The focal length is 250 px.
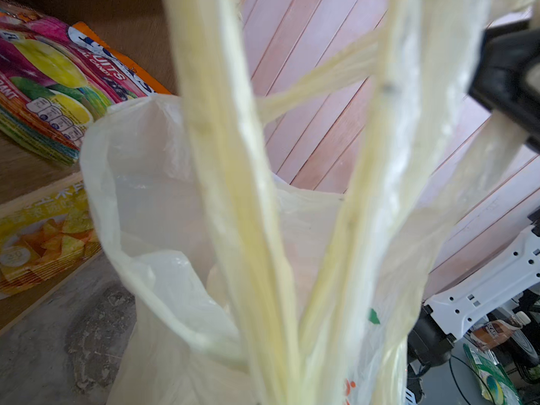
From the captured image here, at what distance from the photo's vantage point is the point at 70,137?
0.192 metres

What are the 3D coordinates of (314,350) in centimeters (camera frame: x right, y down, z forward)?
(1.1, 3.4, 6.3)

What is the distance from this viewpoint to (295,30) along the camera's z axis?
612mm

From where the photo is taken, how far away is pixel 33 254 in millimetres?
271

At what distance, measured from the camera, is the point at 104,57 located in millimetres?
258

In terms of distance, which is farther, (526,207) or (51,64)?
(526,207)

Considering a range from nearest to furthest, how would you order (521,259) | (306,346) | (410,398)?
1. (306,346)
2. (521,259)
3. (410,398)

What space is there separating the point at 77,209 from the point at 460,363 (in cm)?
88.0

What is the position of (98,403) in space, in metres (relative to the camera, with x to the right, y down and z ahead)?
(-0.158, 0.174, 0.252)

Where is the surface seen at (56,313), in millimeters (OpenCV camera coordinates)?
(-218, 106, 283)

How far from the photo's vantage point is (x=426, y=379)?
0.518 m

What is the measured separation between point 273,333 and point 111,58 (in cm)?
30.1

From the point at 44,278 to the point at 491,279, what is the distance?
580mm

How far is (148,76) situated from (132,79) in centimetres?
4.0

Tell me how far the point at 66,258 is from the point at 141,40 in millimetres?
234

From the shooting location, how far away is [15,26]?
22.6cm

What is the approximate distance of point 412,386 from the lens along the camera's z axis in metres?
0.480

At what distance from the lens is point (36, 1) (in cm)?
29.9

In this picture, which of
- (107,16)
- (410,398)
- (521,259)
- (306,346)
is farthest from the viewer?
(410,398)

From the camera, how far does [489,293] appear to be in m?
0.375

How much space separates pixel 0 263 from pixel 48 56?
17.8cm

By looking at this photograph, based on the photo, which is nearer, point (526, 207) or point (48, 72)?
point (48, 72)
